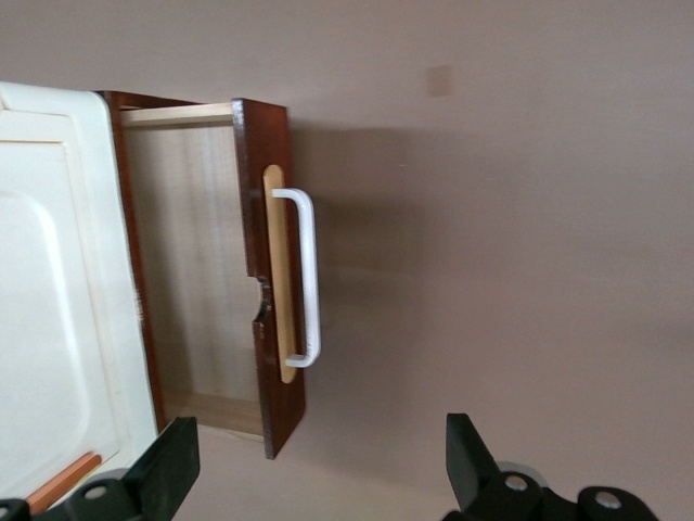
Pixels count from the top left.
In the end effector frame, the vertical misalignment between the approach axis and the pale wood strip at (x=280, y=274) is 9 millimetres up.
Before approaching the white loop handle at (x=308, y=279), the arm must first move 26 millimetres to the left and 1 millimetre up.
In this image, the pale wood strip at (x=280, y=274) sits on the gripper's left.
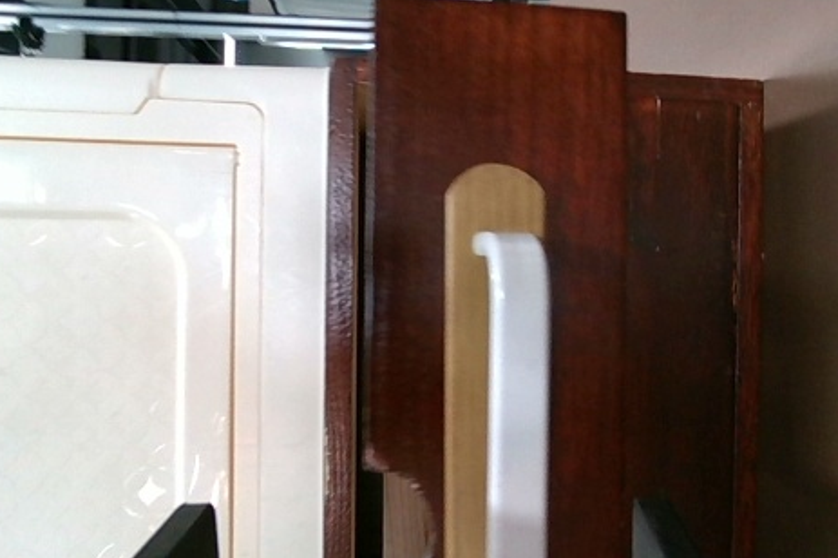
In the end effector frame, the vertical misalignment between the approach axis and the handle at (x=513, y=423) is 9 millimetres up.
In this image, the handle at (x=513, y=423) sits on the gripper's right.
